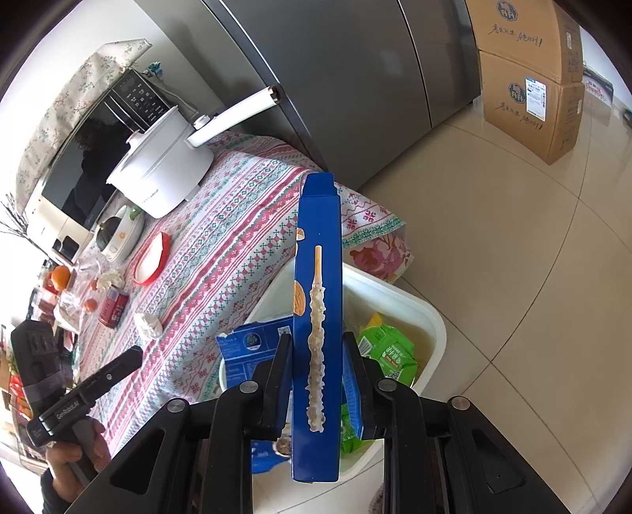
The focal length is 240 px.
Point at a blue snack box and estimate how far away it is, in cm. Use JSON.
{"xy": [315, 450], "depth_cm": 9.9}
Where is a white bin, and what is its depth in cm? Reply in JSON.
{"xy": [367, 295], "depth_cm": 29.8}
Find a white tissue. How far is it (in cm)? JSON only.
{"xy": [150, 329], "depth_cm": 29.4}
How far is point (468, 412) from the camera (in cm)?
6.0
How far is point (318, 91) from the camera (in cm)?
38.2
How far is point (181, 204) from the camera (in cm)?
47.3
